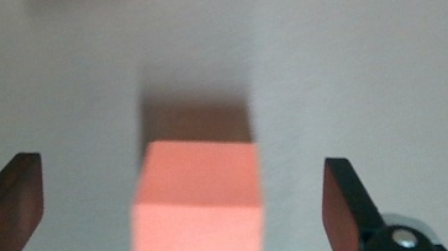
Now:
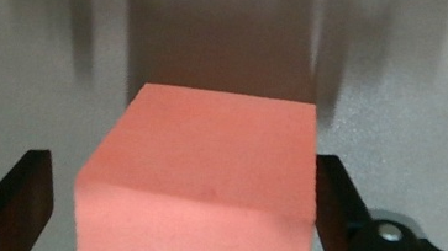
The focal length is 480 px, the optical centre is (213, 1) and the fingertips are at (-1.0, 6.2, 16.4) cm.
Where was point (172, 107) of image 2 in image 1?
[174, 155]
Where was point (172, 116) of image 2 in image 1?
[176, 160]
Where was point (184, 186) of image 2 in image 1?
[192, 199]
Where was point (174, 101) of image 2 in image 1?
[175, 151]
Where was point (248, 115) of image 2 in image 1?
[217, 158]
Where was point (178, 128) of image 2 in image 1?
[179, 171]
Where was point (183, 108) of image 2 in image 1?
[181, 154]
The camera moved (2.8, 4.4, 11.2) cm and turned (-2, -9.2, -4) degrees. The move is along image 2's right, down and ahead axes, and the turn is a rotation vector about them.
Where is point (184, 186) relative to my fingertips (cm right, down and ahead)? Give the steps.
In image 1: (192, 199)
Lens distortion: small
Corrected for the turn = (192, 199) rotated by (2, 9.2, 4) degrees = (256, 181)
Shift in x = 256 − 184 = 72 px
Pixels from centre = 256 − 213 = 43 px
Depth = (focal length × move right − pixels from centre × move ahead) / shift = (480 × 2.8 − 43 × 11.2) / 72 = (1344 − 481.6) / 72 = 862.4 / 72 = 12.0 cm
Right of the camera = (x − centre x) × depth / focal length = (184 − 213) × 12.0 / 480 = -0.7 cm
Down from the camera = (y − centre y) × depth / focal length = (186 − 1) × 12.0 / 480 = 4.6 cm
From the fingertips = (right, down, depth) − fingertips = (-0.7, 4.6, 12.0) − (-1.0, 6.2, 16.4) = (0.3, -1.6, -4.4) cm
Is that point where the fingertips would close? no
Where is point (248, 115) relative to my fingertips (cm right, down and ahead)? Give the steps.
In image 1: (217, 158)
Lens distortion: small, but the parallax is too slight for a reliable depth
Depth ≈ 15.7 cm
Right of the camera = (x − centre x) × depth / focal length = (248 − 213) × 15.7 / 480 = 1.1 cm
Down from the camera = (y − centre y) × depth / focal length = (115 − 1) × 15.7 / 480 = 3.7 cm
From the fingertips = (right, down, depth) − fingertips = (1.1, 3.7, 15.7) − (-1.0, 6.2, 16.4) = (2.1, -2.5, -0.7) cm
Is that point where the fingertips would close? no
